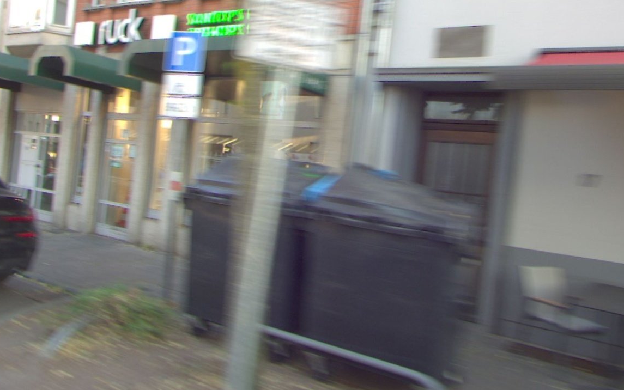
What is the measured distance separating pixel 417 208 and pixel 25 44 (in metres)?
9.80

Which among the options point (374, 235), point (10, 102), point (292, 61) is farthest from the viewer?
point (10, 102)

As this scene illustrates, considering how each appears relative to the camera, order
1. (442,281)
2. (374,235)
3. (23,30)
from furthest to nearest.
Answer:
(23,30)
(374,235)
(442,281)

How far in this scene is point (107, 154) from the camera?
10087 mm

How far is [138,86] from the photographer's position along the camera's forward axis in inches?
359

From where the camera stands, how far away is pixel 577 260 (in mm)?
5451

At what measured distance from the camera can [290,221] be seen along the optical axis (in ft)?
13.8

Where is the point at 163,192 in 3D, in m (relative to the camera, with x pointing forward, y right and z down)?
(9.44, -2.56, -0.04)

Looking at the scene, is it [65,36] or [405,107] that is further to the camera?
[65,36]

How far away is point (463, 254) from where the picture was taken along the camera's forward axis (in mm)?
3533

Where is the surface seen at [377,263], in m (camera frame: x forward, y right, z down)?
(3.82, 0.47, 0.47)

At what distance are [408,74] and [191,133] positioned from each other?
13.1 feet

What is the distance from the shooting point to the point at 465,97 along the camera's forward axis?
647cm

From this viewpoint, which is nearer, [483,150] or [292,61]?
[292,61]

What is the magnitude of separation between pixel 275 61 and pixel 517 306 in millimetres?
4473

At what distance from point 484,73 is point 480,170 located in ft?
3.89

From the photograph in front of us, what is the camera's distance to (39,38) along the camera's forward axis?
1043 cm

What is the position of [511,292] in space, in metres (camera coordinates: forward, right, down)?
(5.82, 2.20, 1.04)

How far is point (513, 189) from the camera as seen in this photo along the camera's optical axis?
230 inches

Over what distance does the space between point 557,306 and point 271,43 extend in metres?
3.74

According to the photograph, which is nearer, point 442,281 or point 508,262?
point 442,281

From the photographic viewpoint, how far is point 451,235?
11.5ft

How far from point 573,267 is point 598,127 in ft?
4.66
